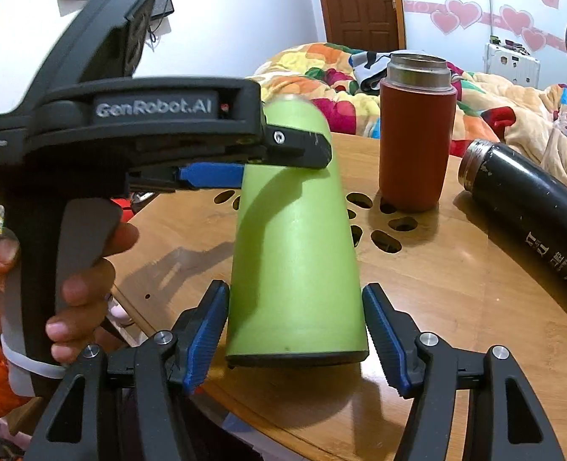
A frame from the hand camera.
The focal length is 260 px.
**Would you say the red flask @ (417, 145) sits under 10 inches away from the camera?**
yep

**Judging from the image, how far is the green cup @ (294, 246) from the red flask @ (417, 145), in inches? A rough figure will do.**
about 5 inches

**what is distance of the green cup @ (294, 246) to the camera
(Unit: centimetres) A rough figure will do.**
about 11 centimetres

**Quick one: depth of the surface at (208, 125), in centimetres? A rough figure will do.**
about 7 centimetres

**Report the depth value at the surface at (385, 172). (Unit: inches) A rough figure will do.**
about 8 inches

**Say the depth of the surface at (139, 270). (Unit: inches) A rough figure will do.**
about 9 inches

